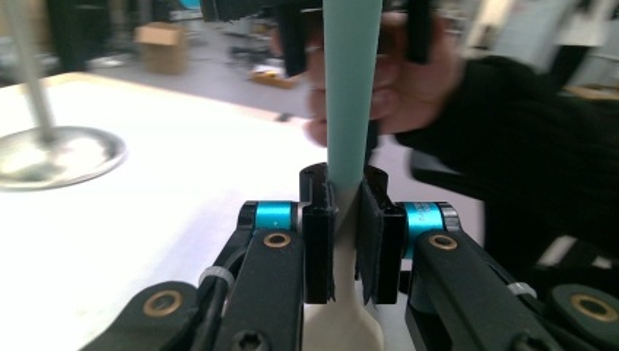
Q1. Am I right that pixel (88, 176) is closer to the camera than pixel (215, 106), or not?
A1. yes

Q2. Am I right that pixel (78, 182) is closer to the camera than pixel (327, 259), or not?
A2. no

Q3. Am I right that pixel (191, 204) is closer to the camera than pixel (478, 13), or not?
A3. yes

